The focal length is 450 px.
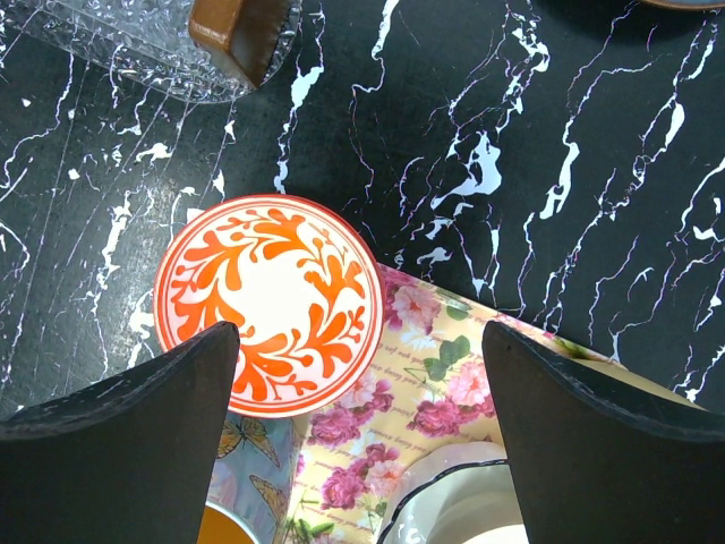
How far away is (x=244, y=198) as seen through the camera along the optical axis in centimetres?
21.1

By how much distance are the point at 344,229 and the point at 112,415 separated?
152mm

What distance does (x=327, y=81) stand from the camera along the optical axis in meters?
0.275

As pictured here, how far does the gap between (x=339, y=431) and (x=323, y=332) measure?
87mm

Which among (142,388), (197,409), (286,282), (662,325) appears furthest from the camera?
(662,325)

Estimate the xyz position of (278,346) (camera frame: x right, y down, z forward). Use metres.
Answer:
(-0.053, 0.042, 0.266)

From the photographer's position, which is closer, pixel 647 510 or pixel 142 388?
pixel 647 510

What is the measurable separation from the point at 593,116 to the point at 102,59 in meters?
0.309

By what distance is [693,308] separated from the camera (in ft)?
1.020

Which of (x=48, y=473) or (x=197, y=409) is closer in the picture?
(x=48, y=473)

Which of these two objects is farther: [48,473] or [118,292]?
[118,292]

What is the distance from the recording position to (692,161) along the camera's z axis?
11.55 inches

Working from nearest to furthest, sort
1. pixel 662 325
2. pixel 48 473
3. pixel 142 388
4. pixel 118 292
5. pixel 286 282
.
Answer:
pixel 48 473, pixel 142 388, pixel 286 282, pixel 118 292, pixel 662 325

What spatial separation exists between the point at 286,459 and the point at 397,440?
0.289 feet

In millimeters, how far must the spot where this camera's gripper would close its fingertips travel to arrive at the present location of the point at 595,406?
82

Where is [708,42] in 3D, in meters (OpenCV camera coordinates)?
(0.218, -0.150, 0.281)

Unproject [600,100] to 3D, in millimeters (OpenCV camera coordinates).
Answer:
(151, -114, 284)

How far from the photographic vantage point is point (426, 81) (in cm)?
27.7

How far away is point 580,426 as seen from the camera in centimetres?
8.3

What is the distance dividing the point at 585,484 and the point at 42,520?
89 millimetres

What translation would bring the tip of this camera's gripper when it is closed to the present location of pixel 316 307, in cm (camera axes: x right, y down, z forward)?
(-2.8, -0.1, 11.8)

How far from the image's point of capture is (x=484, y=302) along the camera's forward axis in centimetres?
30.3

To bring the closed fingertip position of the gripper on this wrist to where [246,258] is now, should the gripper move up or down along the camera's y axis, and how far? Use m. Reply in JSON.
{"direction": "up", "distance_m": 0.030}

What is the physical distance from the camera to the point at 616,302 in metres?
0.307

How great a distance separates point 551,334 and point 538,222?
0.245 ft

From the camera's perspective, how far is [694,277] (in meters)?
0.307

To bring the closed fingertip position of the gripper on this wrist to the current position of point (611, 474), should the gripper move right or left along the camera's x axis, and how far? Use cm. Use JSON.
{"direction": "right", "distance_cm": 4.3}
